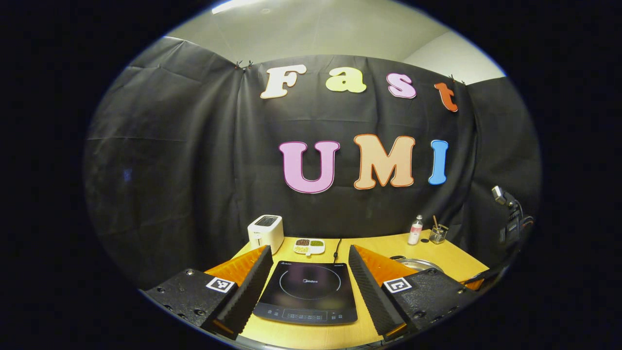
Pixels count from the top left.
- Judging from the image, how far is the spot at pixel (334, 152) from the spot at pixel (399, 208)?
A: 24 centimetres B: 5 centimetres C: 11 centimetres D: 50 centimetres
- D
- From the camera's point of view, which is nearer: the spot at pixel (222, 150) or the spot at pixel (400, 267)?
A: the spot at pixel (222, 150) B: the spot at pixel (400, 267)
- B
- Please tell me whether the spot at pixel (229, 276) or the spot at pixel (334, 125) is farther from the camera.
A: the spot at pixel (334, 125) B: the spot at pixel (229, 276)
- A
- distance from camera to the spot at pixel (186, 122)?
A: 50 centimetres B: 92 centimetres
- A
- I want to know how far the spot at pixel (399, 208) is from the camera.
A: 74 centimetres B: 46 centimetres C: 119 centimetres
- A
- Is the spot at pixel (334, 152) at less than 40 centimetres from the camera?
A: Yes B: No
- B
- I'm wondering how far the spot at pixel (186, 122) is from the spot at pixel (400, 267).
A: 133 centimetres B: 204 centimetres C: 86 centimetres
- C
